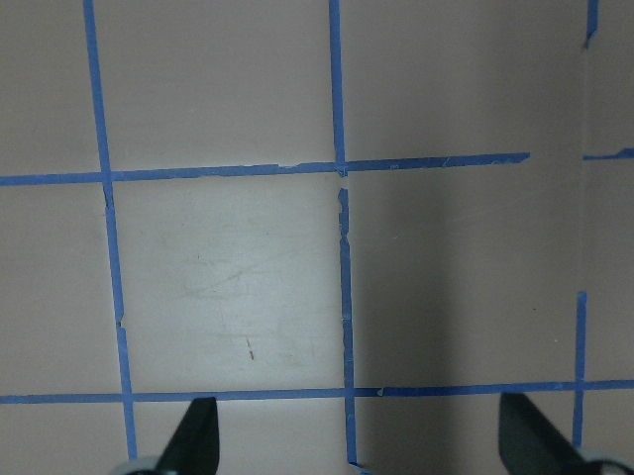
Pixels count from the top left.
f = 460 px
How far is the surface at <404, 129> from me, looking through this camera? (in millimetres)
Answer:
455 millimetres
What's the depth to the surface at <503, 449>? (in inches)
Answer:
5.6 inches
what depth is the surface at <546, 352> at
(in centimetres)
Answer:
47.9 centimetres
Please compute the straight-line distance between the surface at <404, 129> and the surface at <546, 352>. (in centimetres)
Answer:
27.5 centimetres
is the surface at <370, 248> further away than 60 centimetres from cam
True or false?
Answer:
False
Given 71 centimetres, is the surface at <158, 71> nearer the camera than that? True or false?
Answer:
True
